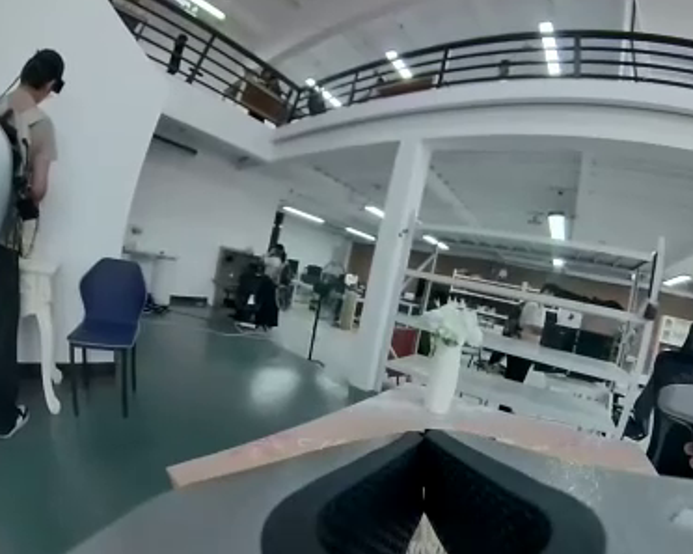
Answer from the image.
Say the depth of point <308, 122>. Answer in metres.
3.413 m from the camera.
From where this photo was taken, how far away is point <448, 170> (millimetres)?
Looks like 3313 mm.
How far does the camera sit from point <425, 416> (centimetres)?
I'd estimate 59.7 cm.
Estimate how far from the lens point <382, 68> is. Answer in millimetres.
Approximately 3128 mm.
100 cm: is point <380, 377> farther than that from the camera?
Yes.
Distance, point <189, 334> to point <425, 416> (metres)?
About 3.475 m apart.
